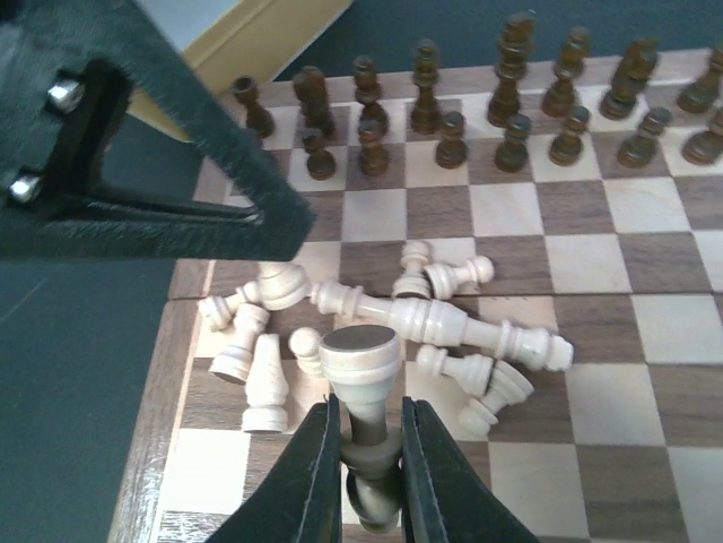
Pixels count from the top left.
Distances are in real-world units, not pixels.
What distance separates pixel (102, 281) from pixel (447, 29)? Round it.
0.28 m
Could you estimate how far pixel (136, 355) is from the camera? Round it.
0.22 m
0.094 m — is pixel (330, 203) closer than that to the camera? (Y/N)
N
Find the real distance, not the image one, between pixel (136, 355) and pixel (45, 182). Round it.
0.15 m
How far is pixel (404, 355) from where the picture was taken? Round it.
0.18 m
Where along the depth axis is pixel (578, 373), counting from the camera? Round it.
0.17 m
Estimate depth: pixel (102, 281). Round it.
0.25 m
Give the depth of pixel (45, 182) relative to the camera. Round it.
0.09 m
